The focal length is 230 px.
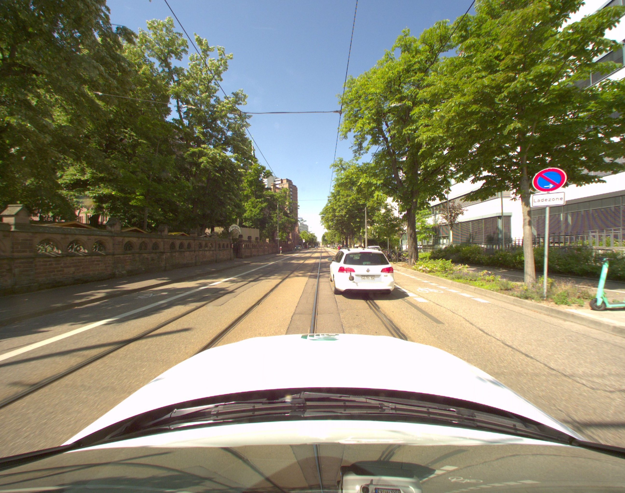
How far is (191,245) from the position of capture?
58.4ft

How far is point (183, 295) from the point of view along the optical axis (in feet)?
26.0

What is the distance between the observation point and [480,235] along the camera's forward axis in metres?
24.6

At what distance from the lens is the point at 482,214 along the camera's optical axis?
78.7 feet

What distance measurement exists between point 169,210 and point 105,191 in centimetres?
974

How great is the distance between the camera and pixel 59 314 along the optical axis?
241 inches

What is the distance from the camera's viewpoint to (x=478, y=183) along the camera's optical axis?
9439 mm

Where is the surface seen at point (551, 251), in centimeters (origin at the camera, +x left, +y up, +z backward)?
(-1190, -33, -1189)

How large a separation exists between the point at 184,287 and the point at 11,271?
15.9 ft

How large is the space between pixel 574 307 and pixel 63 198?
811 inches

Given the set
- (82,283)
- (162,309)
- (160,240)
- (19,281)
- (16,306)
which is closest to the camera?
(162,309)

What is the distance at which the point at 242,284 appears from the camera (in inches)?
381

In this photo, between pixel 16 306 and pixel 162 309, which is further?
pixel 16 306

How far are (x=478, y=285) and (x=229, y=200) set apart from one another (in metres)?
21.5

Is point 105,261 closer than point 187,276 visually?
Yes

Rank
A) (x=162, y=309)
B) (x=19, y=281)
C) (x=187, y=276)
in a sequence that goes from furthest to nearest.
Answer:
1. (x=187, y=276)
2. (x=19, y=281)
3. (x=162, y=309)

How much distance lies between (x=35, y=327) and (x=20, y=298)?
148 inches

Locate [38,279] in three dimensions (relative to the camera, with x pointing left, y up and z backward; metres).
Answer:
(9.61, -1.16, -8.07)

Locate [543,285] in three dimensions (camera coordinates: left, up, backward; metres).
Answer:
(-6.57, -1.14, -6.76)

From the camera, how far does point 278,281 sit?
34.3ft

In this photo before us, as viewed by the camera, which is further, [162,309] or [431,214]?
[431,214]

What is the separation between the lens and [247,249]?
3053cm

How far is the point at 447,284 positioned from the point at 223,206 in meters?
24.1
